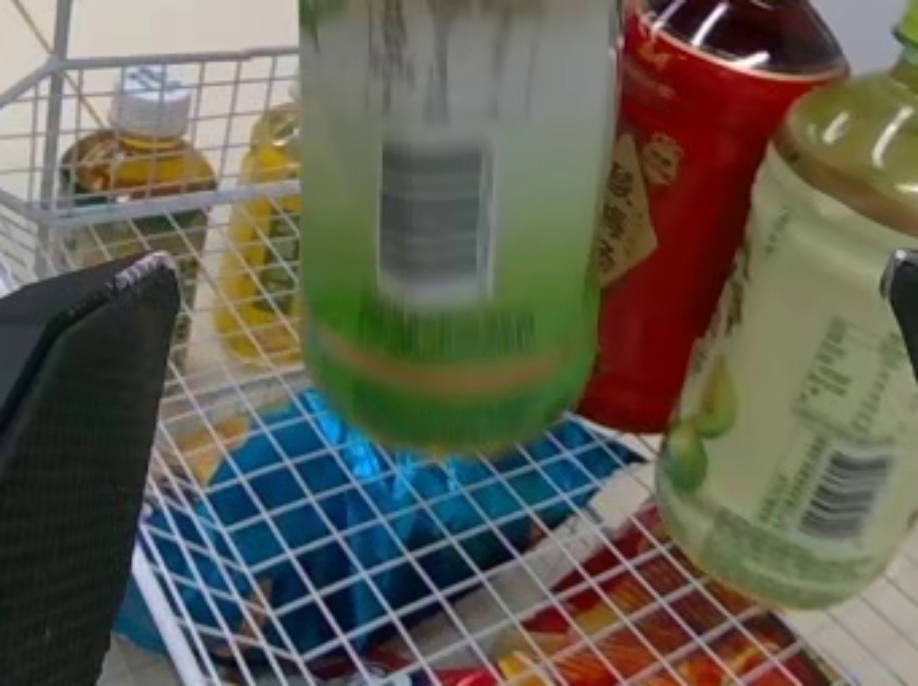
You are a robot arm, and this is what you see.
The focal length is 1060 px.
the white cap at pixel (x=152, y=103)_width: 3.0 centimeters.
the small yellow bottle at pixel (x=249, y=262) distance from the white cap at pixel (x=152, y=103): 8.3 centimeters.
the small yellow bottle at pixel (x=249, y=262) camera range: 44.9 centimeters.
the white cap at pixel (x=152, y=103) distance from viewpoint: 40.5 centimeters.
